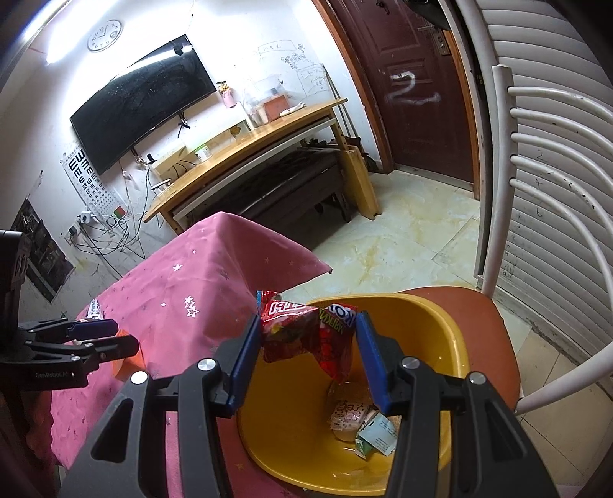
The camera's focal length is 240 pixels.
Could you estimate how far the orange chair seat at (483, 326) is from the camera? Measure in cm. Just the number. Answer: 34.2
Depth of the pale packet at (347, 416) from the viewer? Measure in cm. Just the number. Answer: 31.8
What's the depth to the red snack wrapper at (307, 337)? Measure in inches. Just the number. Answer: 4.5
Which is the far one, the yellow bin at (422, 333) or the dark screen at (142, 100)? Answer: dark screen
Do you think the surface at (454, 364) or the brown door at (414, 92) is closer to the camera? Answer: surface at (454, 364)
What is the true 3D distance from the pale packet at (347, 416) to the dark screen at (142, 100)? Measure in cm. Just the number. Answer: 179.7
